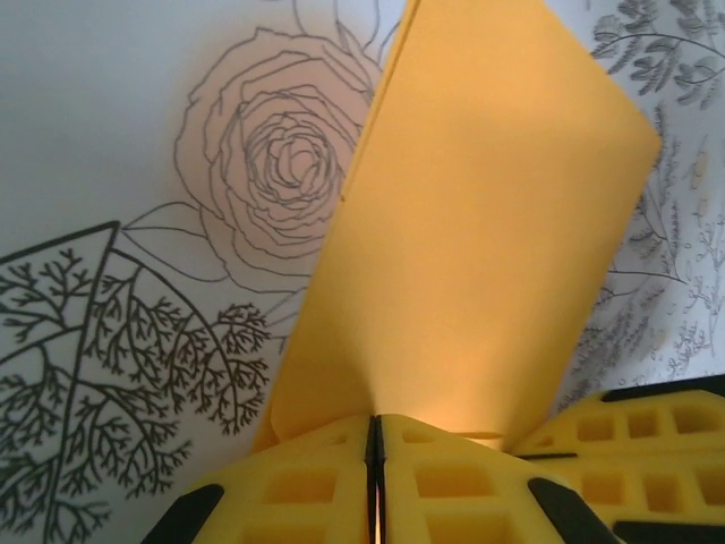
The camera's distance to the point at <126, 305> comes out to 6.1 centimetres.
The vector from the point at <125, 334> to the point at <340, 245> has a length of 3.7 centimetres.
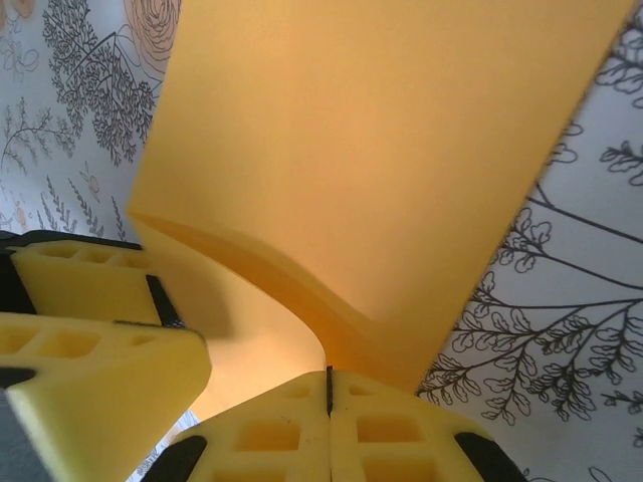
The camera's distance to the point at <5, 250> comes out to 11.9 centimetres.
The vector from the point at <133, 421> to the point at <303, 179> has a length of 6.6 centimetres.
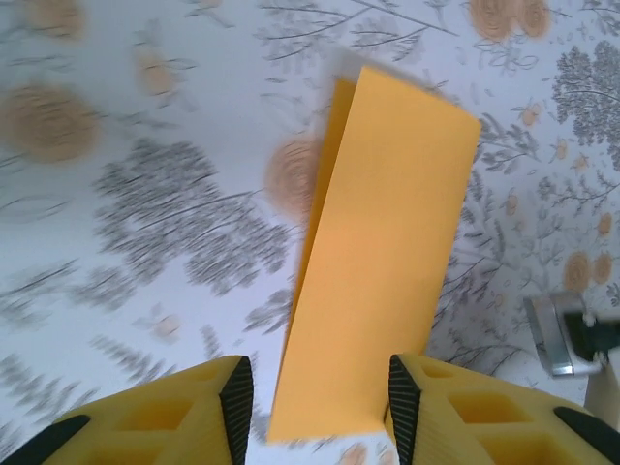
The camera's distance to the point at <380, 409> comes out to 22.4 centimetres.
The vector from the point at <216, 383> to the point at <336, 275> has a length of 12.9 centimetres.
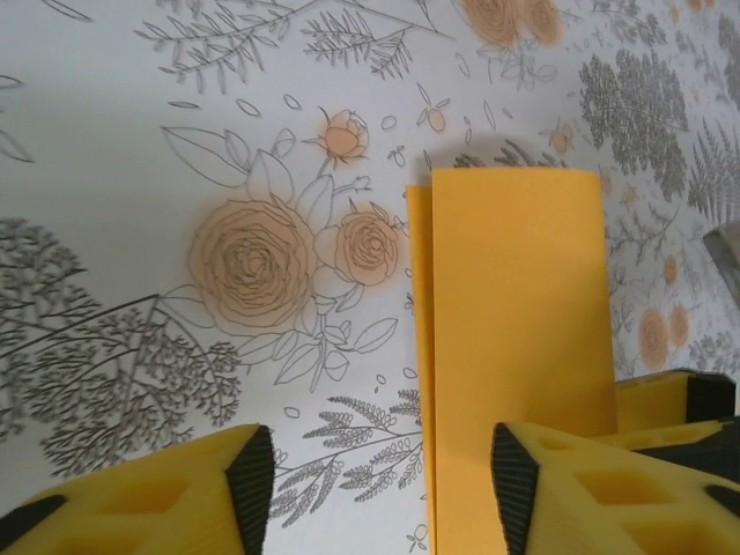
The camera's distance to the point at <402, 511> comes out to 15.9 centimetres.
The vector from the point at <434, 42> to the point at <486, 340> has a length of 12.5 centimetres.
